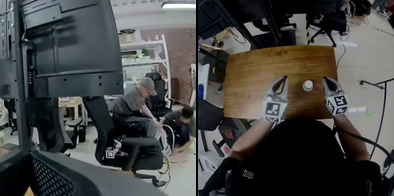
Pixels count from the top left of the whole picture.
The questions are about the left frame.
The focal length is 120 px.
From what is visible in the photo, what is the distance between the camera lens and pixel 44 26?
48.4 cm

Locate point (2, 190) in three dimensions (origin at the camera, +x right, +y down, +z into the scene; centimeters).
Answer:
(-5.5, 6.6, 5.5)

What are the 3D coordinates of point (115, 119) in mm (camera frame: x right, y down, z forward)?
(211, 251, 1567)

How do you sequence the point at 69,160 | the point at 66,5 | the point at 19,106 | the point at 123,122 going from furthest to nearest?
1. the point at 123,122
2. the point at 66,5
3. the point at 19,106
4. the point at 69,160

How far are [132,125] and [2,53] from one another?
1.291 m

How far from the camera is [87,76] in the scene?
0.545 metres

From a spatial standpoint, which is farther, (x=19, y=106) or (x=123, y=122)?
(x=123, y=122)

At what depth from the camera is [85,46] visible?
0.552 m

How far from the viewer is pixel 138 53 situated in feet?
10.730

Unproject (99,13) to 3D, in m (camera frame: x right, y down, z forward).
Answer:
(0.037, -0.382, 0.543)

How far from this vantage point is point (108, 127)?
47.83 inches

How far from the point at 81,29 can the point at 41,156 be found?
1.907ft

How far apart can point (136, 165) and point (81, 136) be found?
1.393 meters

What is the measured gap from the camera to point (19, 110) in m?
0.459

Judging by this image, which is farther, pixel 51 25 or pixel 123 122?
pixel 123 122

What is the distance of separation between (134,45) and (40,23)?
2.965 metres

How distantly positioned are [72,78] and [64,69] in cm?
6.4

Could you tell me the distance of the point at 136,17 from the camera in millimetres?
3111

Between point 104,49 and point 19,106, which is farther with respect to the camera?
point 104,49

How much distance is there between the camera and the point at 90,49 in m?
0.553

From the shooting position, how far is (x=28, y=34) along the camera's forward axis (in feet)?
1.763

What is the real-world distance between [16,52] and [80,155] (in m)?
1.708

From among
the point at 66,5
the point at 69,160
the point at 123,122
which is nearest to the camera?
the point at 69,160
